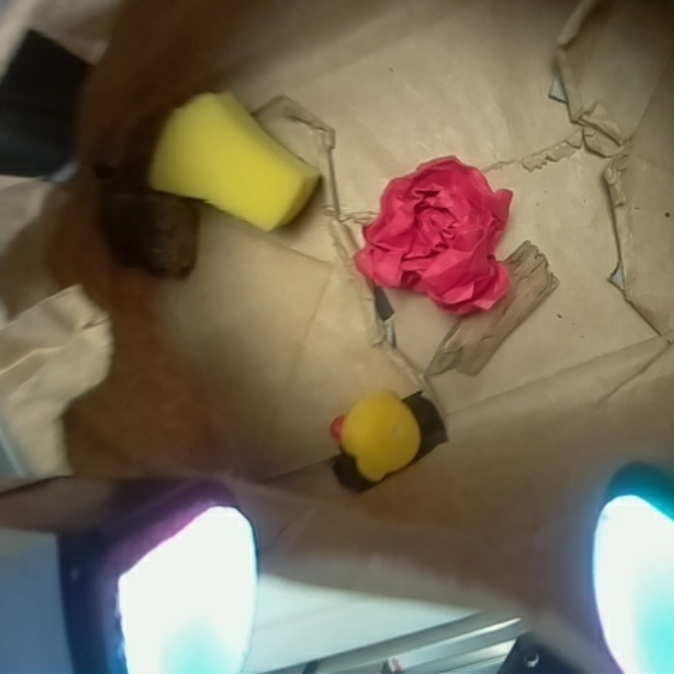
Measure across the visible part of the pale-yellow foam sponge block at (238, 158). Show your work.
True span ≈ 3.8 cm
Edges: (219, 209), (254, 119)
Apparent span = √((254 − 219)² + (209 − 119)²) = 97 px
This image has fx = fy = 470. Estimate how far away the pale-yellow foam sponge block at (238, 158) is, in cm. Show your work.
Depth = focal length × true span / apparent span = 470 × 3.8 / 97 = 18.4 cm
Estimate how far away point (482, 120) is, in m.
0.19
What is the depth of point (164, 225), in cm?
18.5
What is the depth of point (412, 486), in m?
0.19
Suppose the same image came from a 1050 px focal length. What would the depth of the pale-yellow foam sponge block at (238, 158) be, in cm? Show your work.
Depth = focal length × true span / apparent span = 1050 × 3.8 / 97 = 41.1 cm
